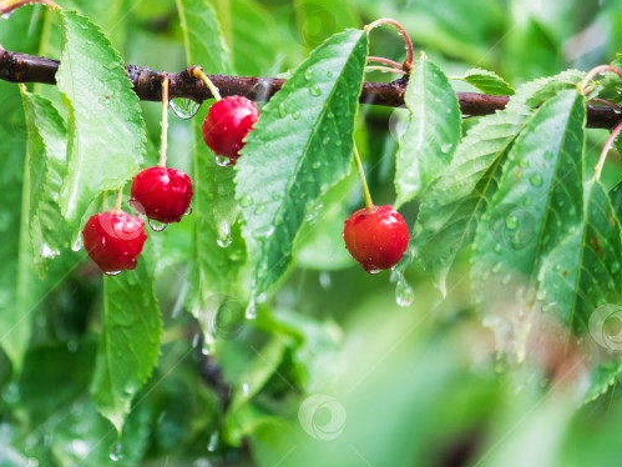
Q: If I'm looking through this camera, how far away is the dark red cherry at pixel <377, 237>?
A. 13.8 inches
B. 29.0 inches
A: A. 13.8 inches
Q: Let me know the depth of point <491, 297>.
A. 6.6 inches
B. 12.4 inches
A: B. 12.4 inches
Q: Camera distance of point <319, 73>?
A. 5.9 inches
B. 2.8 inches
C. 1.3 inches
D. 12.6 inches
A: D. 12.6 inches
Q: i need the depth for point <307, 127>
A. 25.2 inches
B. 17.7 inches
C. 12.4 inches
A: C. 12.4 inches
Q: Quick sanity check: point <307, 100> more than 20 inches out from the camera?
A. Yes
B. No
A: B. No
Q: If I drew a straight line from the dark red cherry at pixel <377, 237> to point <491, 297>, how long would it be?
A. 1.7 inches
B. 3.9 inches
C. 2.6 inches
A: A. 1.7 inches
